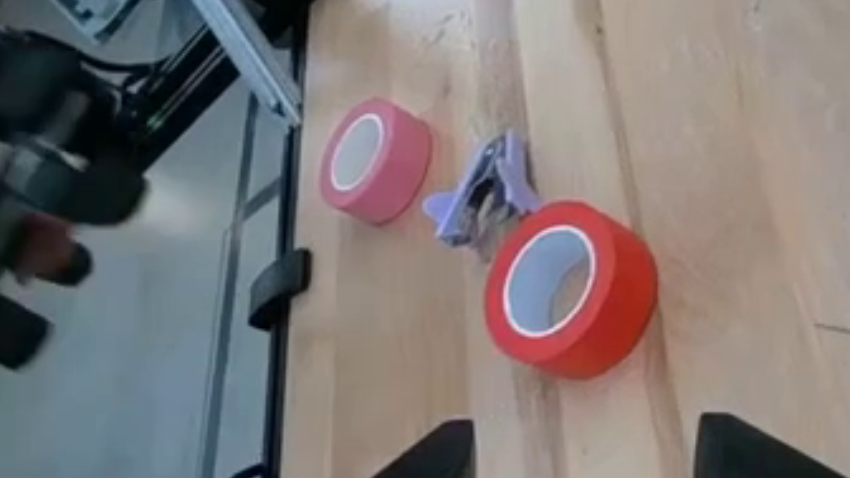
In the image, is the pink roll at pixel (380, 147) up or down from the red tape roll at pixel (578, 340)? -> up
If the pink roll at pixel (380, 147) stays put, must the gripper move to the right to align with it? -> no
Moving the red tape roll at pixel (578, 340) horizontally to reach the pink roll at pixel (380, 147): right or left? -> left
If the gripper picked up the red tape roll at pixel (578, 340), would it bring it closer to the camera or farther from the camera to place it at the pink roll at pixel (380, 147)? -> farther
